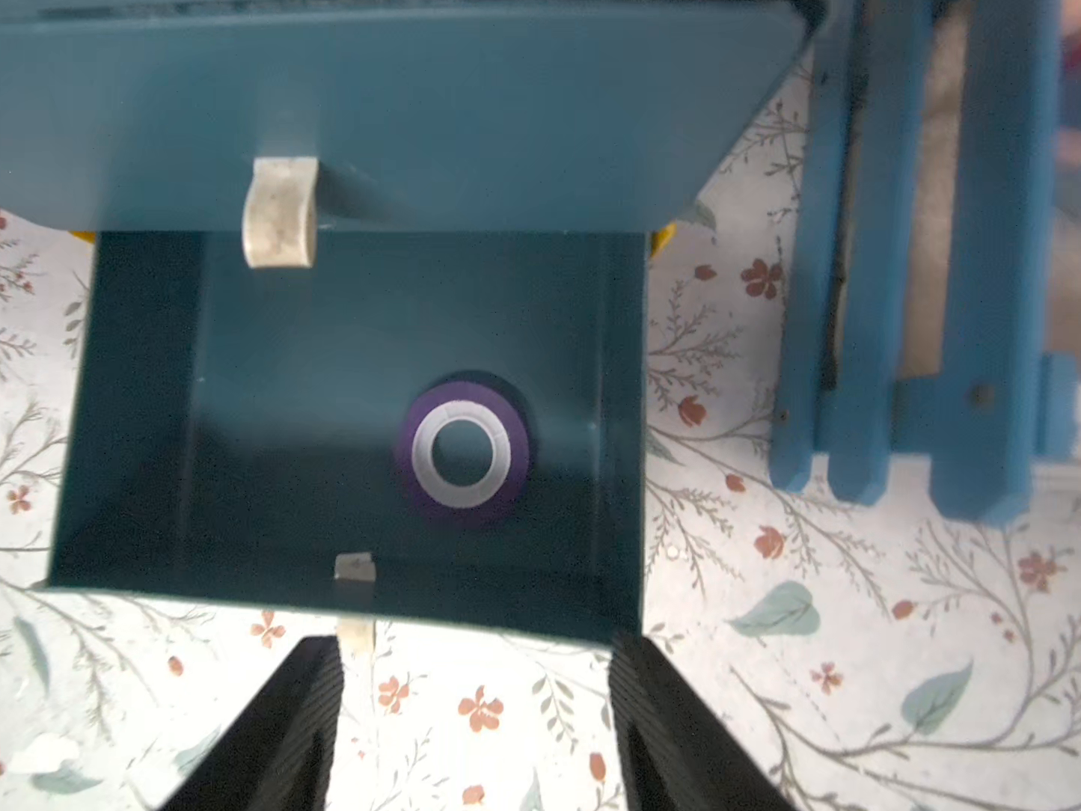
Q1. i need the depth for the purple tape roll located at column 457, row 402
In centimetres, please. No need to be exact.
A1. I'd estimate 21 centimetres.

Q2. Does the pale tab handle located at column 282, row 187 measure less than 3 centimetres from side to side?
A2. Yep

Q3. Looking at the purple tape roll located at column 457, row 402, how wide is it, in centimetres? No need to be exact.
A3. About 6 centimetres, judging by the image.

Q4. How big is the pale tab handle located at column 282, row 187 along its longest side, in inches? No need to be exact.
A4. Looks like 1 inch.

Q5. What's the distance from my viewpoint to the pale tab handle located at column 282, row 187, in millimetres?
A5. It's about 106 millimetres away.

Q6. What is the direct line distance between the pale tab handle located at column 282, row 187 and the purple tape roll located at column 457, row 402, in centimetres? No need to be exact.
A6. About 12 centimetres apart.

